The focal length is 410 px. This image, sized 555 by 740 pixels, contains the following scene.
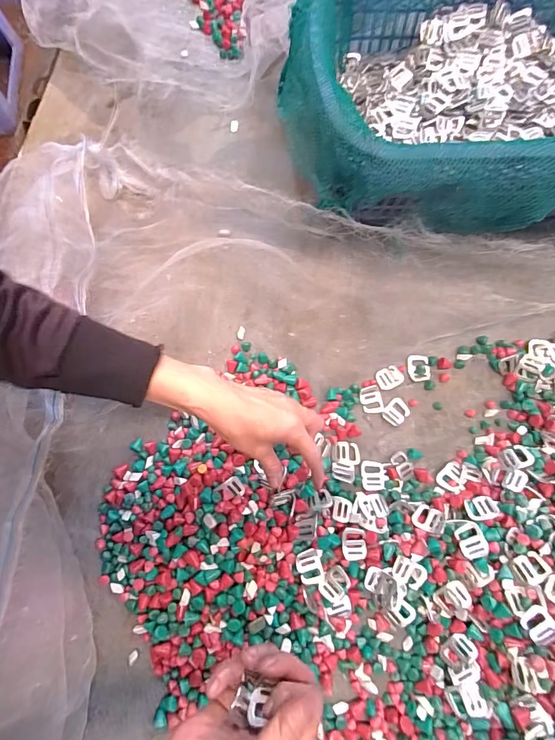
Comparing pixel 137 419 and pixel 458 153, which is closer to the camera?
pixel 458 153

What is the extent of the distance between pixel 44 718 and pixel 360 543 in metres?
0.324

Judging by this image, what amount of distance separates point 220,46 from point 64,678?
87.9cm

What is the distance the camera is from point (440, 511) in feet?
1.457

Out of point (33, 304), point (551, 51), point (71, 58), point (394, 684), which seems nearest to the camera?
point (33, 304)

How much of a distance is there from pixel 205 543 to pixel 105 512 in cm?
12.3

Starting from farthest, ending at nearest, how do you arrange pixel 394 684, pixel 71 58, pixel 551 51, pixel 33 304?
pixel 71 58 → pixel 551 51 → pixel 394 684 → pixel 33 304

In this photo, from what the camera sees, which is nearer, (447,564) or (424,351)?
(447,564)

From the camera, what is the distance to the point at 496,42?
560mm

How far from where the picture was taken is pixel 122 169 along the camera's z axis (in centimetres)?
58.4

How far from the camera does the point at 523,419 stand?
49.4 centimetres

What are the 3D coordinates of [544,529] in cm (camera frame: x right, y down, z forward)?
(26.6, 16.0, 41.1)

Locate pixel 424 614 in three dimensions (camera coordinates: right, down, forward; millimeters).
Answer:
(153, 257, 426)

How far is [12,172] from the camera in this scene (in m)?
0.468

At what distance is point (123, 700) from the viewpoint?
0.406 metres

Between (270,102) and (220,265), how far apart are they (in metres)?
0.285

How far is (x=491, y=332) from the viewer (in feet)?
1.758

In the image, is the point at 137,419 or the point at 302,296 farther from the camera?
the point at 302,296

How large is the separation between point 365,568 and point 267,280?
0.363 m

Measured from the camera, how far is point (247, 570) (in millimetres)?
420

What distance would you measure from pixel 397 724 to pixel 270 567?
0.612 feet

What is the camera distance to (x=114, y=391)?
0.346 meters

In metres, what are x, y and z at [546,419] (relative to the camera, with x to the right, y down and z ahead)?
(0.312, 0.059, 0.482)
